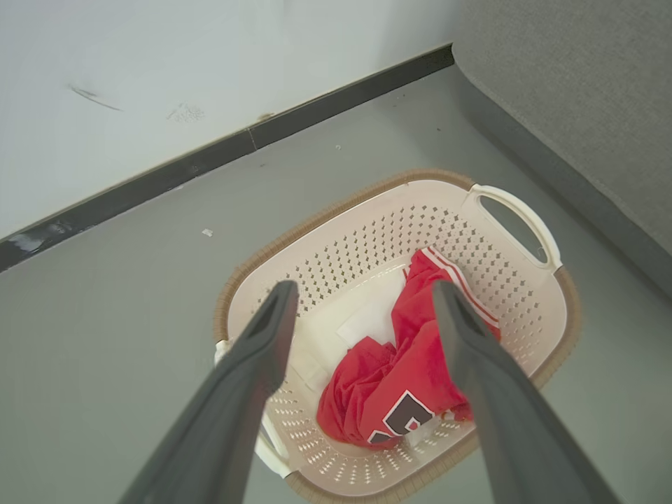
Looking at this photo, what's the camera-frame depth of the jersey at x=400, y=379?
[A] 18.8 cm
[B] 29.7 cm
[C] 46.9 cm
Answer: [B] 29.7 cm
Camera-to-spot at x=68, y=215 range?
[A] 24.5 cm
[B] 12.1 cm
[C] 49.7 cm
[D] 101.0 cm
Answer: [C] 49.7 cm
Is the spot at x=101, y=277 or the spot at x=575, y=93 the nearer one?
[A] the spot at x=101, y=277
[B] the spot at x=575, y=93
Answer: [B] the spot at x=575, y=93
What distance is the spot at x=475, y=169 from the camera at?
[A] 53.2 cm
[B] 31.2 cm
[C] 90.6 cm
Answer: [A] 53.2 cm
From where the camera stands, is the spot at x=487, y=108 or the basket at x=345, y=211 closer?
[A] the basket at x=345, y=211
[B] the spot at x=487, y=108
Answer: [A] the basket at x=345, y=211
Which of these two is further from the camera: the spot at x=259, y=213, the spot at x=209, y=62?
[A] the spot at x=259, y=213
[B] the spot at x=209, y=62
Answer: [A] the spot at x=259, y=213
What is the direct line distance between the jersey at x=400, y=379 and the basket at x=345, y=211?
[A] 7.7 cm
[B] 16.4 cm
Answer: [B] 16.4 cm
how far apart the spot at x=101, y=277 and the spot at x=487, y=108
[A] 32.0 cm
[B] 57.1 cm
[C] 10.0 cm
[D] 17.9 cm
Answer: [B] 57.1 cm
